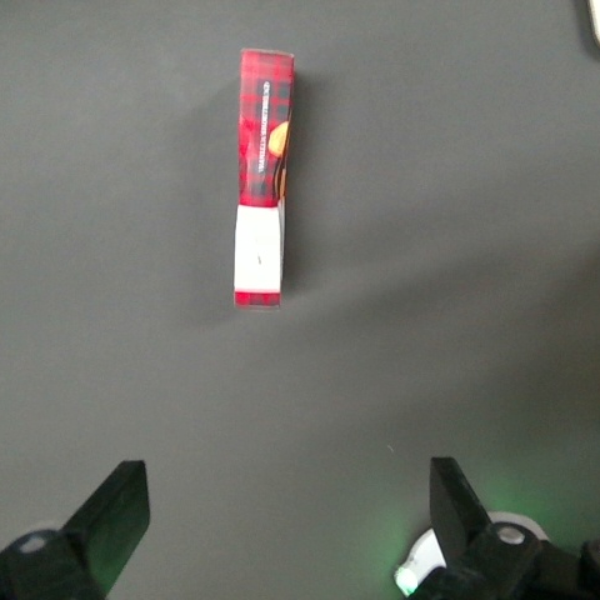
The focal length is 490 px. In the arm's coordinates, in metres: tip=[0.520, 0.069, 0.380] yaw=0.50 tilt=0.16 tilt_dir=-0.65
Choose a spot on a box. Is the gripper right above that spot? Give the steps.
Box: pixel (259, 174)
Spot straight below the gripper: (283, 247)
Error right in the picture ~ -0.019 m
Error up in the picture ~ 0.081 m
Picture right, in the arm's axes = (cos(yaw), sin(yaw)) = (cos(0.50), sin(0.50)) = (0.878, 0.479)
Picture up, in the arm's axes = (-sin(yaw), cos(yaw)) = (-0.479, 0.878)
Move = error right * picture right + error up * picture up = -0.019 * (0.878, 0.479) + 0.081 * (-0.479, 0.878) = (-0.055, 0.062) m
Goal = tip + move = (0.520, 0.069) + (-0.055, 0.062) = (0.465, 0.131) m
Length of the move = sqrt((-0.055)**2 + 0.062**2) = 0.083 m
Lined up (within 0.02 m)? 0.083 >= 0.02, so no
